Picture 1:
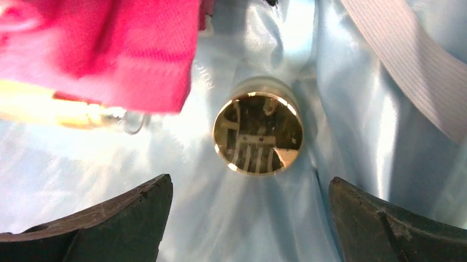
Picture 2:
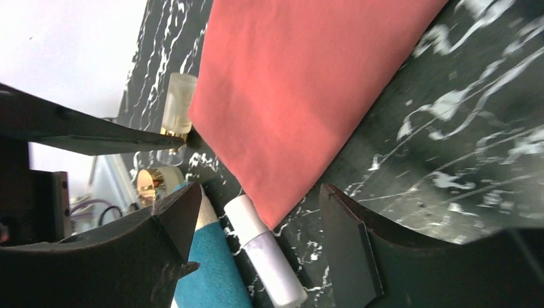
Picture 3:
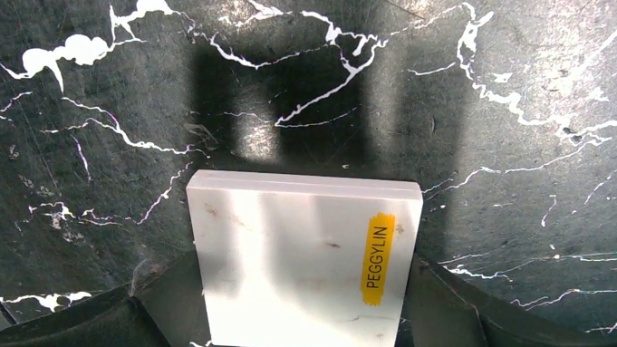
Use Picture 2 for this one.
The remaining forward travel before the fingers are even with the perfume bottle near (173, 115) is 18 cm.
